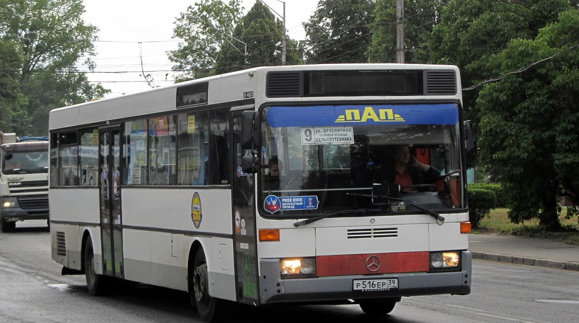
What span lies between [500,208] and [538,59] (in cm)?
2044

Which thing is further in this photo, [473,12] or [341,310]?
[473,12]

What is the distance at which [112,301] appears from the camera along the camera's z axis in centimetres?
1348

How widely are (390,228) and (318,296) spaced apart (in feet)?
3.26

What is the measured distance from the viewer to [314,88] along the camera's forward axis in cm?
928

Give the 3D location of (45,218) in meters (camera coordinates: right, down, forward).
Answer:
(-8.40, 1.95, 31.62)

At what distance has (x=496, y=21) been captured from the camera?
26263 millimetres

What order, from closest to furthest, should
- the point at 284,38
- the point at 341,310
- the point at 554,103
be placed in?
the point at 341,310
the point at 554,103
the point at 284,38

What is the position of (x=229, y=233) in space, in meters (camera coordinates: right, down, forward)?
(-0.64, 0.76, 9.78)

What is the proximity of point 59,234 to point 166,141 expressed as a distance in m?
5.19

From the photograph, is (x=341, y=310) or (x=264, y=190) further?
(x=341, y=310)

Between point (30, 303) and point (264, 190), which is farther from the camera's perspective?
point (30, 303)

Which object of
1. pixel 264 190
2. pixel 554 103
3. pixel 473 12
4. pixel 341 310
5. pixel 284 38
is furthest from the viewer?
pixel 284 38

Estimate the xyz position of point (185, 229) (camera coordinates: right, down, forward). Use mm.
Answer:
(-1230, 801, 10886)

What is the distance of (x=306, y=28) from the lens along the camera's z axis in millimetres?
67078

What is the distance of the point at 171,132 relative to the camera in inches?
449

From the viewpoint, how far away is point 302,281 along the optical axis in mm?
8911

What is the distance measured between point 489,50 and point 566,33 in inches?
157

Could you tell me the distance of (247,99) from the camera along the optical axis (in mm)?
9460

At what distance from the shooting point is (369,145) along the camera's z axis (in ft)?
30.1

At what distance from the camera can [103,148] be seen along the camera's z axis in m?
13.7

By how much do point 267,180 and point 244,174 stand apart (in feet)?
1.64

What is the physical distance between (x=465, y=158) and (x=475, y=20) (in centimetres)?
1823
